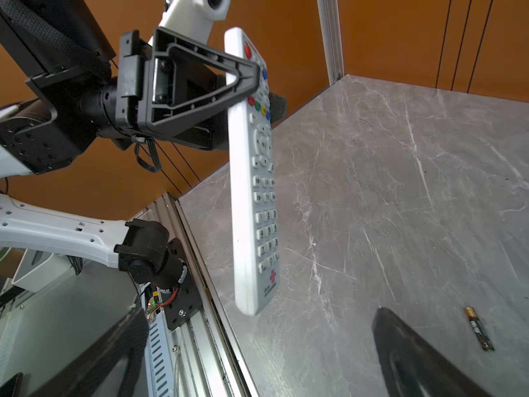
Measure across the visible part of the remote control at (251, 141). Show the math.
True span ≈ 17.5 cm
Edge pixels: (247, 38), (258, 312)
Span in the image = √((258 - 247)² + (312 - 38)²) = 274 px
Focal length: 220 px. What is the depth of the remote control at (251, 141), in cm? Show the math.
Distance from the camera = focal length · true span / span in the image = 220 · 17.5 / 274 = 14.1 cm
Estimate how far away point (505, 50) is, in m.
0.452
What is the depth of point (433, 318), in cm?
28.9
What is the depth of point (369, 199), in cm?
43.6
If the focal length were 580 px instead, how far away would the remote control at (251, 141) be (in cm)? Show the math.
Distance from the camera = focal length · true span / span in the image = 580 · 17.5 / 274 = 37.0 cm
